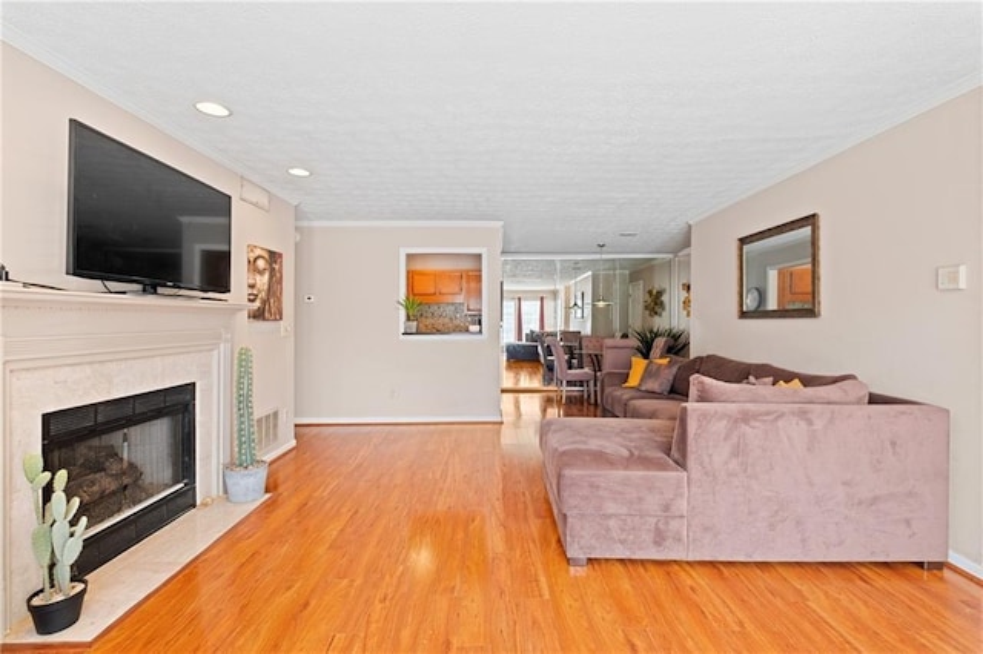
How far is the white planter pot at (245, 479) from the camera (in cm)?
313.7
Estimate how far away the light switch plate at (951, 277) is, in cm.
238.9
